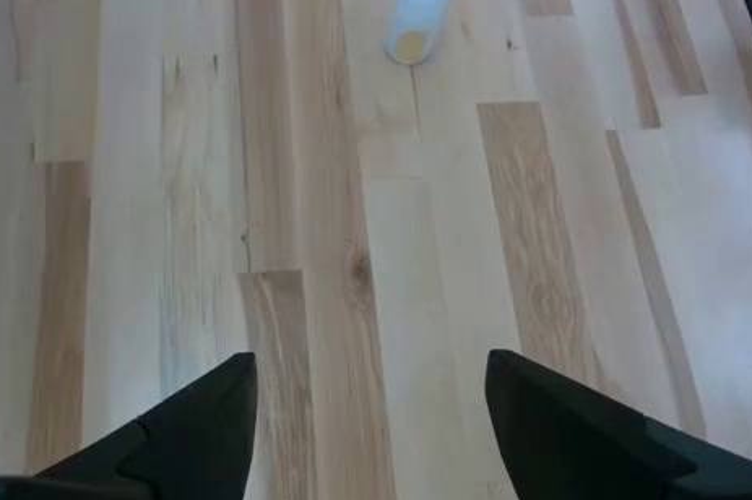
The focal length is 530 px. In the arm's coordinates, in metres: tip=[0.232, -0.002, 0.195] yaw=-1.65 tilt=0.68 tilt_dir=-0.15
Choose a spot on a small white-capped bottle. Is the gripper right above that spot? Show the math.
Small white-capped bottle: at (410, 41)
Spot straight below the gripper: (323, 432)
Gap right in the image: about 0.055 m
Gap up in the image: about 0.249 m
Image right, in the arm's axes = (cos(yaw), sin(yaw)) = (cos(-1.65), sin(-1.65)) = (-0.079, -0.997)
Image up, in the arm's axes = (-sin(yaw), cos(yaw)) = (0.997, -0.079)
Move = gap right * image right + gap up * image up = 0.055 * (-0.079, -0.997) + 0.249 * (0.997, -0.079) = (0.244, -0.075) m
New position = tip + move = (0.232, -0.002) + (0.244, -0.075) = (0.476, -0.077) m
Length of the move = sqrt(0.244^2 + (-0.075)^2) = 0.255 m
Lined up (within 0.02 m)? 0.255 >= 0.02, so no
